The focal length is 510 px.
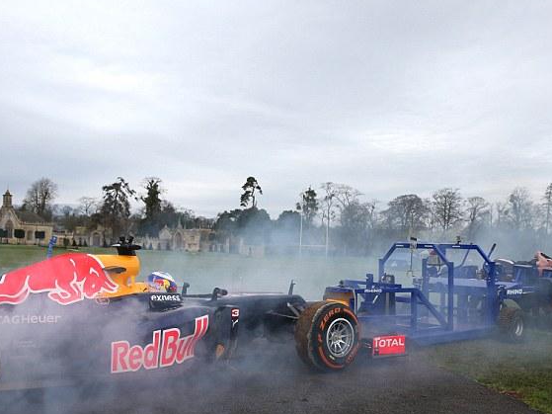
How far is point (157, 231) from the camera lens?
67.4 meters

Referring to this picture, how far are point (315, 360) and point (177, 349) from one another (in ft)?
5.79

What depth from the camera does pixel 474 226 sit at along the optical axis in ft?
137

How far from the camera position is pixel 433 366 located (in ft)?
23.8

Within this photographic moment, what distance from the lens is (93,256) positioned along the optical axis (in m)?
5.43

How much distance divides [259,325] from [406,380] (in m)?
1.92

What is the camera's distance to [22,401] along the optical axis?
4.67 meters

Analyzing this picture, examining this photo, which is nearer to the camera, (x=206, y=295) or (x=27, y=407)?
(x=27, y=407)

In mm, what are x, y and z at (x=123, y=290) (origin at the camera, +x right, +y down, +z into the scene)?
(-1702, 943, 5553)

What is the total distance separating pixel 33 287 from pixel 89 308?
61cm

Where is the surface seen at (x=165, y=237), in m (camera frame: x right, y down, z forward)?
(-12.96, 3.63, 58.56)

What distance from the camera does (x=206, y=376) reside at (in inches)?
237

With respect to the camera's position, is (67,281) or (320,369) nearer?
(67,281)

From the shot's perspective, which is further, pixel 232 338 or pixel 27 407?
pixel 232 338

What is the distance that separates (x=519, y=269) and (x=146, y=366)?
821cm

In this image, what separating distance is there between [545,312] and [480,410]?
6395 millimetres

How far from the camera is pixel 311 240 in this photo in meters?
16.2

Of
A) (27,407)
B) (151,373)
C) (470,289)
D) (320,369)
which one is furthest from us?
(470,289)

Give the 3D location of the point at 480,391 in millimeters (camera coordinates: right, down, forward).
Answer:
(2300, 2102, 5968)

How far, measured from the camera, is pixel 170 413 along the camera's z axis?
4651 mm

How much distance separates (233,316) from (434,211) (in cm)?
3753

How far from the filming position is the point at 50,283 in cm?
497

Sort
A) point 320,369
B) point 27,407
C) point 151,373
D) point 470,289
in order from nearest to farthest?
point 27,407
point 151,373
point 320,369
point 470,289
